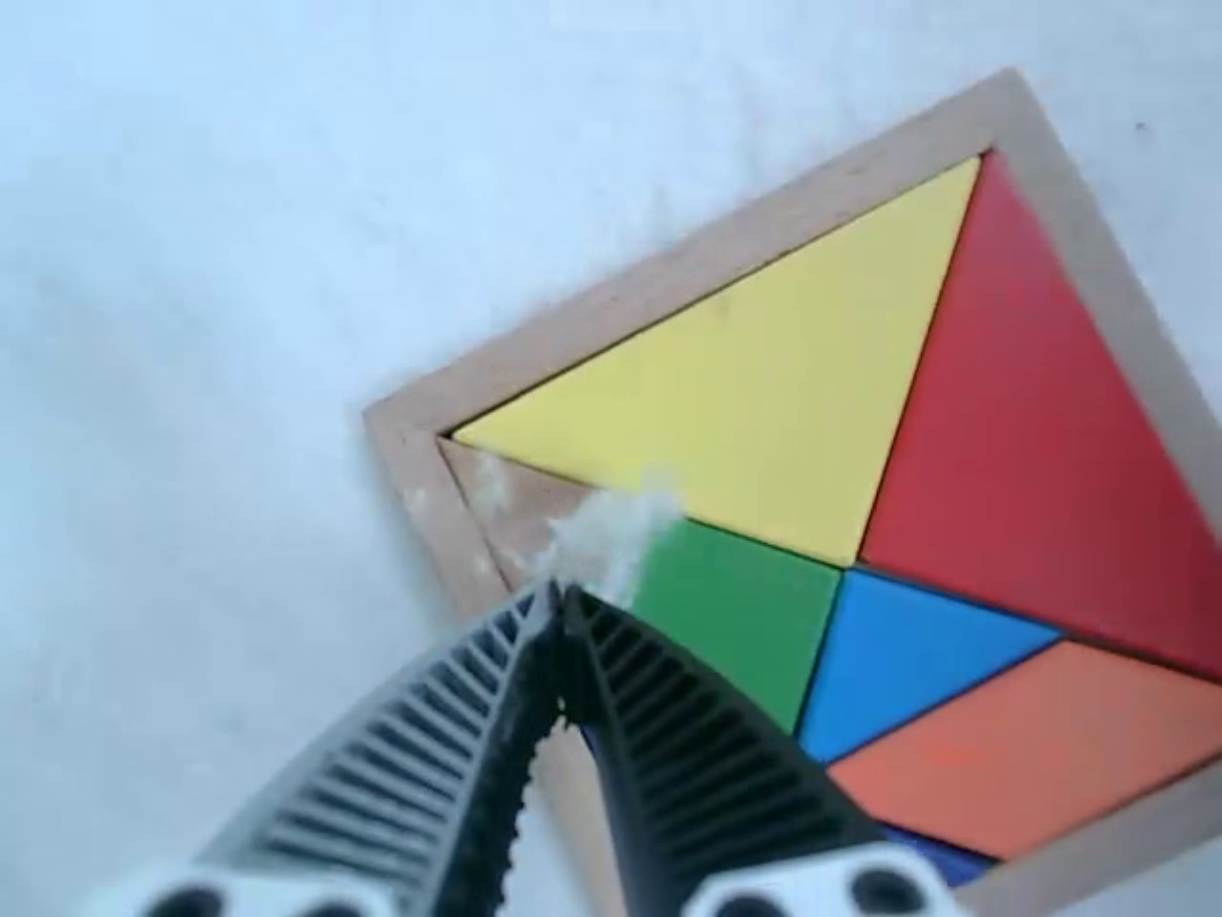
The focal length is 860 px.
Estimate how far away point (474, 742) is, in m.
0.095
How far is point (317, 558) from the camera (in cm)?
15.3
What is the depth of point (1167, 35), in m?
0.141
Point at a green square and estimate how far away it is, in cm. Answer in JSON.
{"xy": [734, 600], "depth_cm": 13.9}
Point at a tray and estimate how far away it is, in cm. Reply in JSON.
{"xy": [688, 279], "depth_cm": 14.3}
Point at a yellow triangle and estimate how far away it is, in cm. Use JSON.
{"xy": [766, 381], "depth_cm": 14.1}
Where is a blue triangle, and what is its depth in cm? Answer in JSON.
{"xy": [905, 648], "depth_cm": 13.5}
